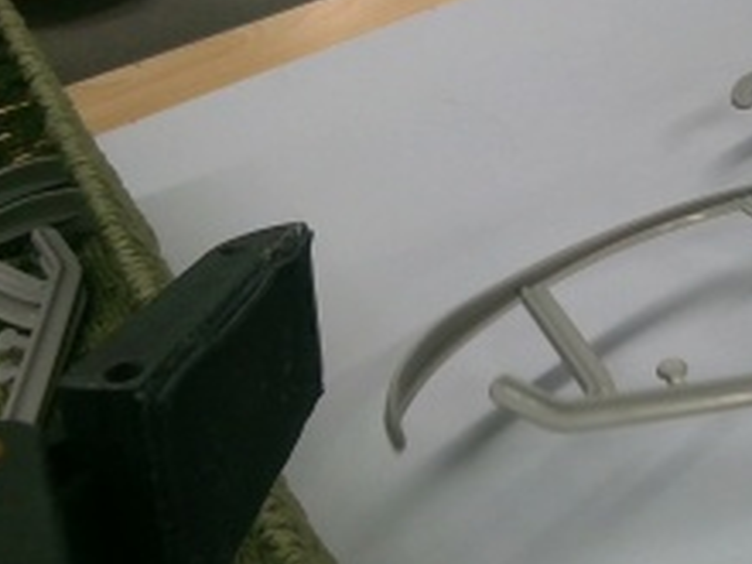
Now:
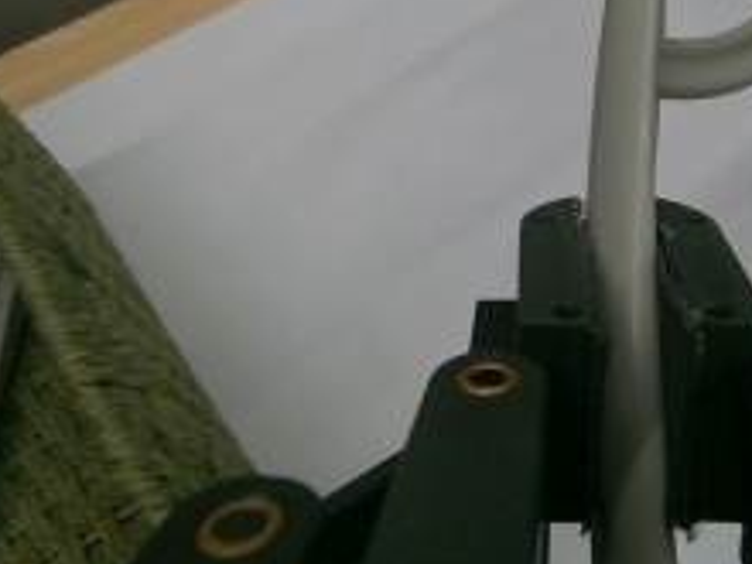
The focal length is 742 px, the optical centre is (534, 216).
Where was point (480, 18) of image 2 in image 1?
[546, 89]
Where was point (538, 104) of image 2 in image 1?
[604, 174]
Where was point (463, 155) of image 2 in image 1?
[528, 217]
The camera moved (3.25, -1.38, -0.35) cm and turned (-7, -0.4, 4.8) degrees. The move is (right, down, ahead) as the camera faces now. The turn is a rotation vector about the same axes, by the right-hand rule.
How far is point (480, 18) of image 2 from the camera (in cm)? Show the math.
Match in image 1: (546, 89)
Lens distortion: small
Corrected for the turn = (546, 89) rotated by (7, 0.4, -4.8) degrees = (537, -8)
Parallax in x = 537 - 480 = 57 px
Pixels from centre = 537 - 534 = 3 px
Depth = (focal length * move right - pixels from centre * move ahead) / parallax = (742 * 3.25 - 3 * (-0.35)) / 57 = (2411.5 - (-1.05)) / 57 = 2412.55 / 57 = 42.3 cm
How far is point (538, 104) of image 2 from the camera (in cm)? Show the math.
Match in image 1: (604, 174)
Lens distortion: small
Corrected for the turn = (604, 174) rotated by (7, 0.4, -4.8) degrees = (603, 76)
Parallax in x = 603 - 538 = 65 px
Pixels from centre = 603 - 534 = 69 px
Depth = (focal length * move right - pixels from centre * move ahead) / parallax = (742 * 3.25 - 69 * (-0.35)) / 65 = (2411.5 - (-24.15)) / 65 = 2435.65 / 65 = 37.5 cm
